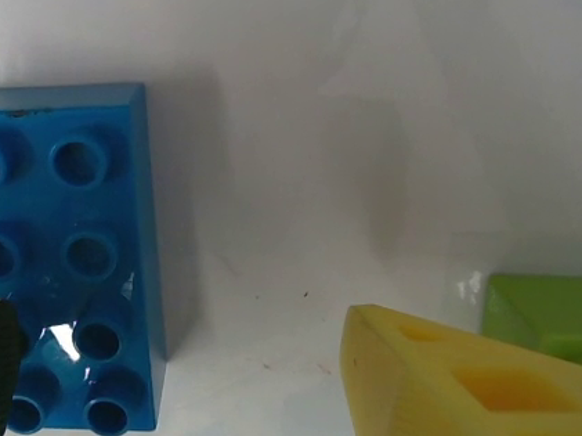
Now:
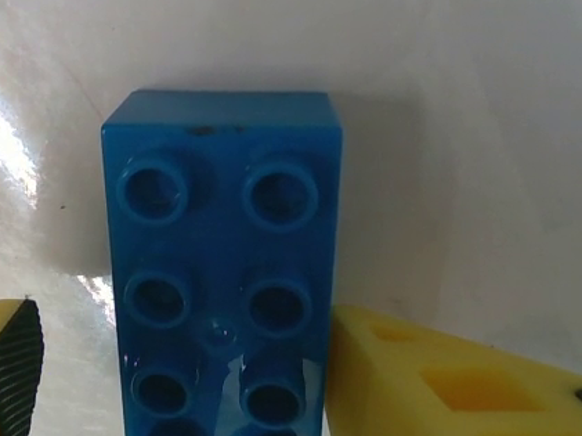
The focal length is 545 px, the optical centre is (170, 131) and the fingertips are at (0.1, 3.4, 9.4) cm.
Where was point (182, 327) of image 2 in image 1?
[16, 279]
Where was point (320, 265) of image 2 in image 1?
[121, 218]
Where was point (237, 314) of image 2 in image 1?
[59, 265]
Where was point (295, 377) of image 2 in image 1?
[113, 315]
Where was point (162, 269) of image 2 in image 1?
out of view
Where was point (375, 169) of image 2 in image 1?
[190, 144]
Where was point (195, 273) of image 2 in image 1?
[24, 233]
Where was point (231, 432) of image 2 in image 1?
[69, 369]
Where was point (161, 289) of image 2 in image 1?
out of view
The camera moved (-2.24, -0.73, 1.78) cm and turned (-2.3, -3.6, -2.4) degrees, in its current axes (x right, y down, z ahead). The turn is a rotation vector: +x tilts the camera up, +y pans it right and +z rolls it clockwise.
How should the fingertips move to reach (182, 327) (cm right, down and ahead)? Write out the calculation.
Same point in image 1: (16, 279)
Lens distortion: small
With the camera's turn undone = (16, 279) rotated by (2.3, 3.6, 2.4) degrees = (48, 248)
Parallax in x = 48 - 182 = -134 px
Pixels from centre = 48 - 170 = -122 px
Depth = (focal length * move right - pixels from centre * move ahead) / parallax = (545 * (-2.24) - (-122) * 1.78) / (-134) = (-1220.8 - (-217.16)) / (-134) = -1003.64 / (-134) = 7.5 cm
Right of the camera = (x - centre x) * depth / focal length = (182 - 170) * 7.5 / 545 = 0.2 cm
Down from the camera = (y - centre y) * depth / focal length = (327 - 131) * 7.5 / 545 = 2.7 cm
Offset = (right, down, depth) - fingertips = (0.2, 2.7, 7.5) - (0.1, 3.4, 9.4) = (0.1, -0.7, -1.9) cm
Between the fingers? maybe
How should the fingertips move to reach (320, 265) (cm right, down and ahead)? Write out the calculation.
Same point in image 1: (121, 218)
Lens distortion: small
With the camera's turn undone = (121, 218) rotated by (2.3, 3.6, 2.4) degrees = (152, 194)
Parallax in x = 152 - 320 = -168 px
Pixels from centre = 152 - 170 = -18 px
Depth = (focal length * move right - pixels from centre * move ahead) / parallax = (545 * (-2.24) - (-18) * 1.78) / (-168) = (-1220.8 - (-32.04)) / (-168) = -1188.76 / (-168) = 7.1 cm
Right of the camera = (x - centre x) * depth / focal length = (320 - 170) * 7.1 / 545 = 2.0 cm
Down from the camera = (y - centre y) * depth / focal length = (265 - 131) * 7.1 / 545 = 1.7 cm
Offset = (right, down, depth) - fingertips = (2.0, 1.7, 7.1) - (0.1, 3.4, 9.4) = (1.9, -1.7, -2.3) cm
Between the fingers? no
